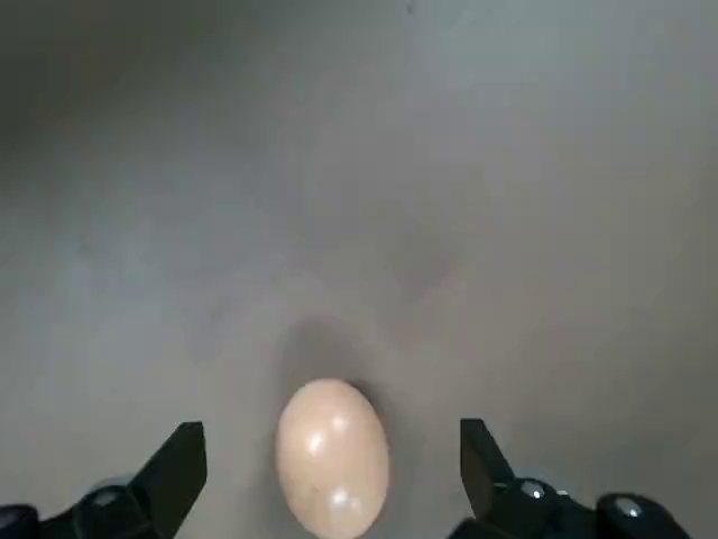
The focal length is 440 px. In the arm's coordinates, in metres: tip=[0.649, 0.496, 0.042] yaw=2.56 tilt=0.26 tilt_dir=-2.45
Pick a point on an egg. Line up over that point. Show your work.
Egg: at (330, 444)
Going straight down, the gripper lands at: (336, 423)
Offset right in the picture ≈ -0.002 m
Offset up in the picture ≈ -0.004 m
Picture right, in the arm's axes = (cos(yaw), sin(yaw)) = (cos(2.56), sin(2.56)) = (-0.836, 0.549)
Picture up, in the arm's axes = (-sin(yaw), cos(yaw)) = (-0.549, -0.836)
Move = offset right × picture right + offset up × picture up = -0.002 × (-0.836, 0.549) + (-0.004) × (-0.549, -0.836) = (0.004, 0.002) m
Target = tip + move = (0.649, 0.496) + (0.004, 0.002) = (0.653, 0.498) m
Distance to move = √(0.004² + 0.002²) = 0.004 m
Lined up already (within 0.02 m)? 0.004 < 0.02, so yes
